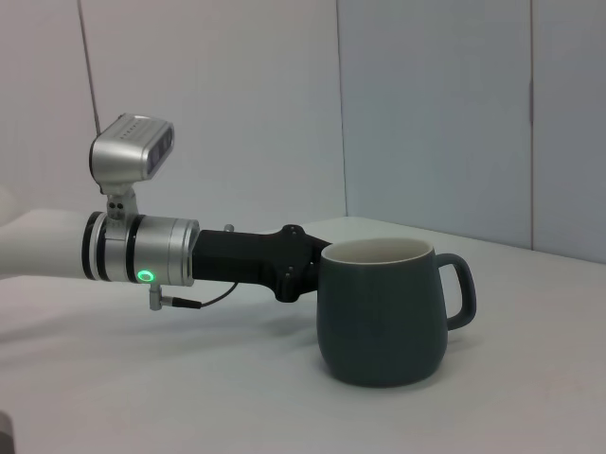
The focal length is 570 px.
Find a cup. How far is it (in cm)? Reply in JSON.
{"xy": [383, 325], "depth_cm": 38.3}
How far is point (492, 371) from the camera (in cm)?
40.6
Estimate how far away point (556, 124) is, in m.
0.670
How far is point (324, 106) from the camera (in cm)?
101.3
